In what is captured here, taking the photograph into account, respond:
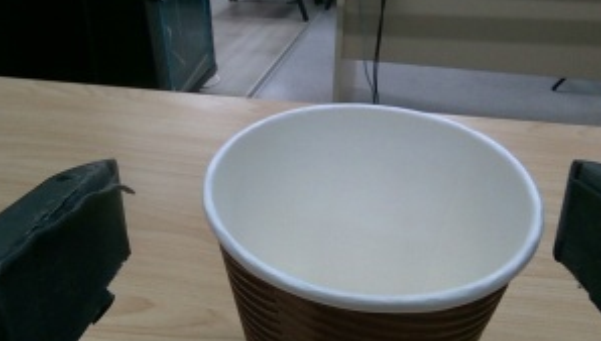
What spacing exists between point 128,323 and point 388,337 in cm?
16.0

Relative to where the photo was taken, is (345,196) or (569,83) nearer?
(345,196)

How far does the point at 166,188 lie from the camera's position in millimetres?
298

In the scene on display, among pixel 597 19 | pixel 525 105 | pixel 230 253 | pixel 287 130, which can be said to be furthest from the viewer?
pixel 525 105

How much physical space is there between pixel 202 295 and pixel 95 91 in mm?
301

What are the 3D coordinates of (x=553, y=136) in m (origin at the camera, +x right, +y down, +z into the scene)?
(0.212, -0.029, 0.363)

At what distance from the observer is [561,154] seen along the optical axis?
1.112 ft

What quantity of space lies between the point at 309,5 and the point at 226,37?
101.4cm

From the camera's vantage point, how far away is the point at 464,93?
201.2 centimetres

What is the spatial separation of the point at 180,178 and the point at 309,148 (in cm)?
18.3

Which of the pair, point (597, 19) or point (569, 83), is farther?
point (569, 83)

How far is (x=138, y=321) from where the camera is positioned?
209 millimetres

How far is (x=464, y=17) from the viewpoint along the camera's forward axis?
1.319 m

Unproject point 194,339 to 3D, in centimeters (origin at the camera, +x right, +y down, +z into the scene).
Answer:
(-4.8, 7.6, 20.1)

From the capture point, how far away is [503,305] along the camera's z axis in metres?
0.218

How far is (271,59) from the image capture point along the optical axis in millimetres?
2440

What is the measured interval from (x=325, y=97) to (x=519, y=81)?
987 mm

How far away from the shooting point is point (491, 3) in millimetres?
1282

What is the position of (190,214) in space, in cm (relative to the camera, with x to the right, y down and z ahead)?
(-6.8, 2.7, 27.5)

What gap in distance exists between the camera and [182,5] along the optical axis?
166.2cm

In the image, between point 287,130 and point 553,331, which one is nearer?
point 287,130

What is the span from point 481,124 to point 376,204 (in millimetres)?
268

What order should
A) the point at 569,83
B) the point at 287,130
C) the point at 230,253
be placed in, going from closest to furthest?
the point at 230,253
the point at 287,130
the point at 569,83
